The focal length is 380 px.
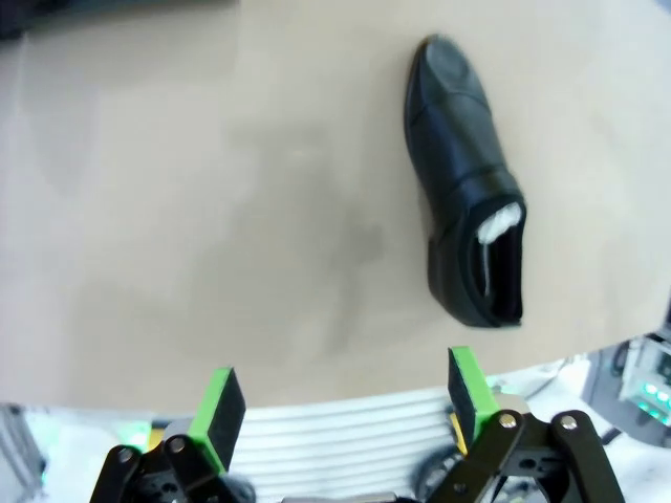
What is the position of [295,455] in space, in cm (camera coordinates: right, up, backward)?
(-7.0, -32.6, -56.6)

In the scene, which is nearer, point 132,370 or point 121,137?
point 121,137

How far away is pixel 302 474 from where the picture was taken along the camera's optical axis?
0.58 m

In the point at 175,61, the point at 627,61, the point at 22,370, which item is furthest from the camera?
the point at 627,61

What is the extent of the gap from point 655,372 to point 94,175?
10.226 ft

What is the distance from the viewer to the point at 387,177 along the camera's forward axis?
1.141 ft

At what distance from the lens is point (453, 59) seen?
12.00 inches

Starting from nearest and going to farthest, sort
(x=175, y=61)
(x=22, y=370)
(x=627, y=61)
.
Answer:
(x=175, y=61) < (x=22, y=370) < (x=627, y=61)

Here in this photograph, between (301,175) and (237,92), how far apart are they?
3.69 inches

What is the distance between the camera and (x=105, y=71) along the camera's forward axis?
267 mm

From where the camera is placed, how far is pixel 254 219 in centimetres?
33.0

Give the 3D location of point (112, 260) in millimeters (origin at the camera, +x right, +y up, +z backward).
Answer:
(-206, -3, -308)

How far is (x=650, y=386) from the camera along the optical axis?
1.95 m

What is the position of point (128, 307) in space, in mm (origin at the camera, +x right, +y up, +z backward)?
(-198, -48, -321)

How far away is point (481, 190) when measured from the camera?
278mm

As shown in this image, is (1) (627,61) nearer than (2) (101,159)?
No

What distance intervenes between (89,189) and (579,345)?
2.074 feet

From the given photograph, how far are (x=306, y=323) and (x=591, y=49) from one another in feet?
1.62

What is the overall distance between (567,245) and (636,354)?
7.445 feet

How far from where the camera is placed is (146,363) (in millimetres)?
337

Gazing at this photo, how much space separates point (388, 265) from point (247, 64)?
0.23 metres

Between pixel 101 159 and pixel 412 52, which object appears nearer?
pixel 101 159

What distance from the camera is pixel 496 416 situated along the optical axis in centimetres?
9.2
